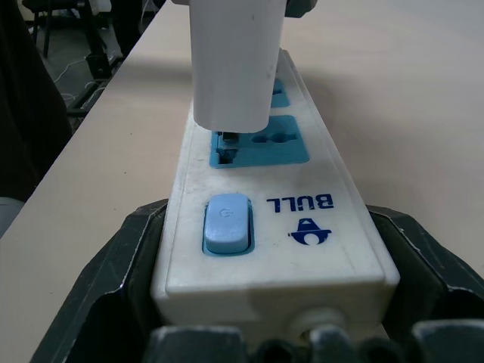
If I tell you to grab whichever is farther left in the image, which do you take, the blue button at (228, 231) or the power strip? The blue button
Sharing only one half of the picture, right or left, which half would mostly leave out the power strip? Left
